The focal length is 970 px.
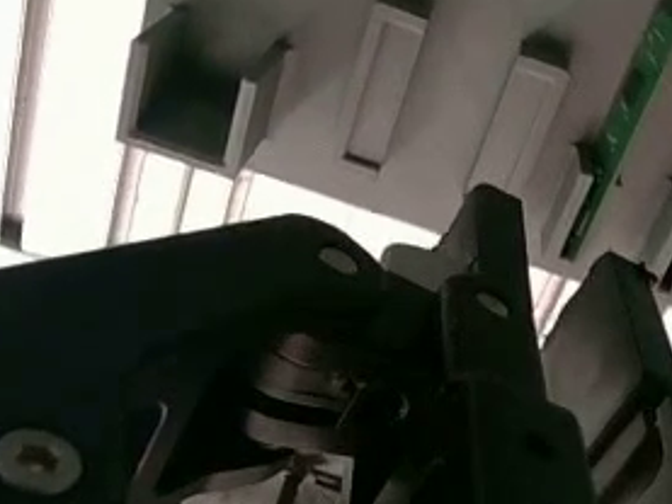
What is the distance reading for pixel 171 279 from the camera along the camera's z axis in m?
0.10

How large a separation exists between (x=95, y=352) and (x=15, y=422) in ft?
0.04

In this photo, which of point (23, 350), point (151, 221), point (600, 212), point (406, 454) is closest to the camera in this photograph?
point (23, 350)

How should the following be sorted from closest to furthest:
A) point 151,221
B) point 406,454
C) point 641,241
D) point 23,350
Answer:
point 23,350 → point 406,454 → point 641,241 → point 151,221

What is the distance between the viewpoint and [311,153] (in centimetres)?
34.2

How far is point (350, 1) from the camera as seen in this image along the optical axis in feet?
1.03

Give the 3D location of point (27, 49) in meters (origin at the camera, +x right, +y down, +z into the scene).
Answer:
(-0.104, -0.069, 0.353)

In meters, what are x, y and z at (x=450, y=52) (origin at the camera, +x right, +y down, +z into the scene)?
(0.037, -0.065, 0.315)

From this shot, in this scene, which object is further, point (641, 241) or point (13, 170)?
point (13, 170)

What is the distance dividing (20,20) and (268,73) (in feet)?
0.31

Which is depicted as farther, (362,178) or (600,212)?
(362,178)

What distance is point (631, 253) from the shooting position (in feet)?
1.09

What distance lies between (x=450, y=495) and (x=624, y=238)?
0.26 meters

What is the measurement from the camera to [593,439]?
5.00 inches

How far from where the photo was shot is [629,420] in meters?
0.12

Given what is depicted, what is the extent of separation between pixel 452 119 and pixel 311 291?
0.744 feet

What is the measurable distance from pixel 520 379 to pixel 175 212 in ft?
0.91

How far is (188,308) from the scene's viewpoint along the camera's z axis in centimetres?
9.8

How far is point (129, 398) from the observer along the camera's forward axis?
87 mm

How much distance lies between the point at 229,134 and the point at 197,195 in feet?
0.17

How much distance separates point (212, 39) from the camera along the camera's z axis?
1.082 feet

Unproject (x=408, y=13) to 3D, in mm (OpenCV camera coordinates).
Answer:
(23, -73, 301)
